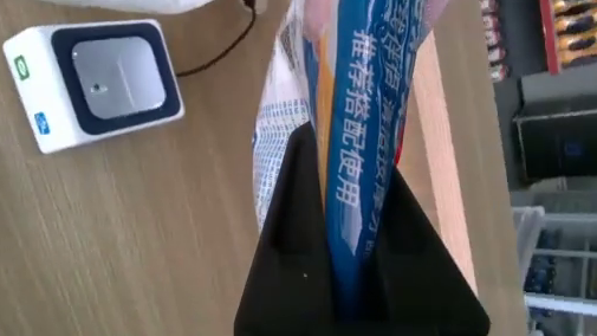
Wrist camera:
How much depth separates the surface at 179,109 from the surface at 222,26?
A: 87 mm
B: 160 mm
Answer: A
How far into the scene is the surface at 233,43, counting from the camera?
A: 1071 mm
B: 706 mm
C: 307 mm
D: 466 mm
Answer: D
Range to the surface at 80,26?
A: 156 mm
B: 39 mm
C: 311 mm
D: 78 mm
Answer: C
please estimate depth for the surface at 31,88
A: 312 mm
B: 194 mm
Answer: A
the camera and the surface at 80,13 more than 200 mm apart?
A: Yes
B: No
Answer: A
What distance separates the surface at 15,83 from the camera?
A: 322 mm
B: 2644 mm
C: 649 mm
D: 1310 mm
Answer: A
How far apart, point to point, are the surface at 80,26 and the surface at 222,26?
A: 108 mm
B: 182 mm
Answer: B
